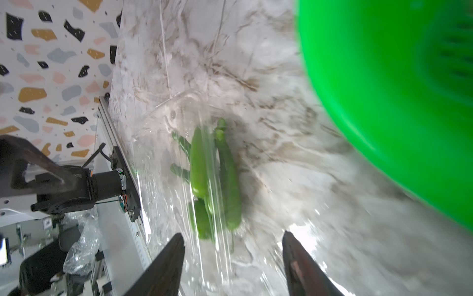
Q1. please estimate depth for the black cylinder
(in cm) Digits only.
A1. 39.7

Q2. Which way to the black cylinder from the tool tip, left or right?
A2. left

